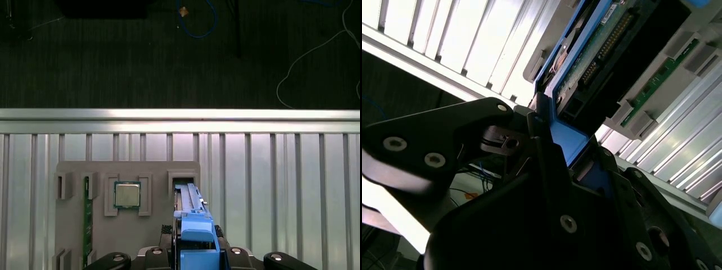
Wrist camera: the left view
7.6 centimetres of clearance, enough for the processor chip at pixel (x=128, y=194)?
Yes

